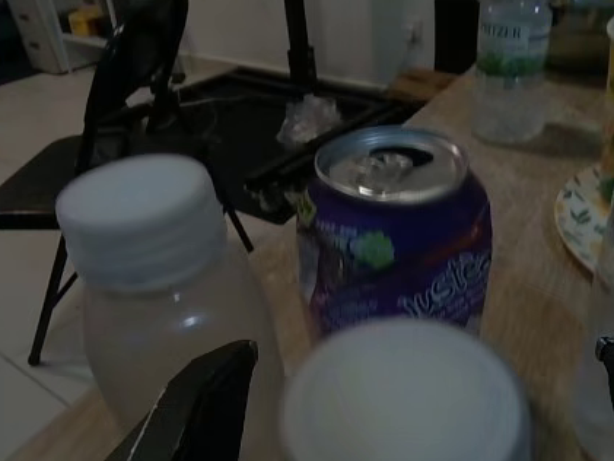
The white cap at x=142, y=222 has a depth from the camera of 0.132 m.
A grasp on the white cap at x=142, y=222 requires a jaw opening of about 0.036 m.
